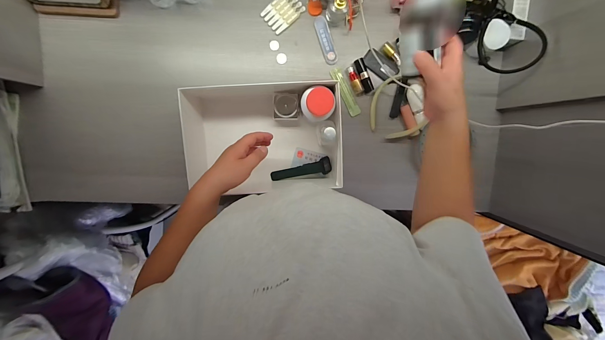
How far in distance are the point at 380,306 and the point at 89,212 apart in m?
1.018

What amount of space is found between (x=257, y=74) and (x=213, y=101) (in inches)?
4.55

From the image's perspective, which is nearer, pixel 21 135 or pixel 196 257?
pixel 196 257

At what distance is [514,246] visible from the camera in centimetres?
78.2

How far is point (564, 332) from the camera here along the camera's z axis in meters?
0.818

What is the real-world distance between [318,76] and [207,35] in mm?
259

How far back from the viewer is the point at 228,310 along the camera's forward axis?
0.244m

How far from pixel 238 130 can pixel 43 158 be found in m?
0.446

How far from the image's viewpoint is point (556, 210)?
57.5 centimetres

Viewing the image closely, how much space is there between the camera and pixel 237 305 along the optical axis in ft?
0.811

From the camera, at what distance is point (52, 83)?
0.575 m

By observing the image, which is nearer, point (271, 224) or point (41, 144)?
point (271, 224)

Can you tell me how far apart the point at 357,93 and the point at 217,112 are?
0.322 metres

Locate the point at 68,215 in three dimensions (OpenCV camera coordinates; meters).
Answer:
(-0.714, 0.139, 0.796)

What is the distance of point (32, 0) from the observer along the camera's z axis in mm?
515

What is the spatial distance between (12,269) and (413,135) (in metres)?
1.049

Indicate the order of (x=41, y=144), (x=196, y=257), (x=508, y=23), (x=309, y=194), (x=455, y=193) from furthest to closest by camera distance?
(x=41, y=144)
(x=508, y=23)
(x=455, y=193)
(x=309, y=194)
(x=196, y=257)

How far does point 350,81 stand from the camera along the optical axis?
58.6 cm

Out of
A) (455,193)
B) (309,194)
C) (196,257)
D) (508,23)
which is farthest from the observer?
(508,23)

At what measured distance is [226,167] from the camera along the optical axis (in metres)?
0.426

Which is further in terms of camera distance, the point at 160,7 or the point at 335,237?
the point at 160,7

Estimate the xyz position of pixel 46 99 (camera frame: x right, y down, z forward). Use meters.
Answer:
(-0.572, -0.158, 0.582)

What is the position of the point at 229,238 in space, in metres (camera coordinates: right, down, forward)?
(-0.083, 0.079, 0.300)
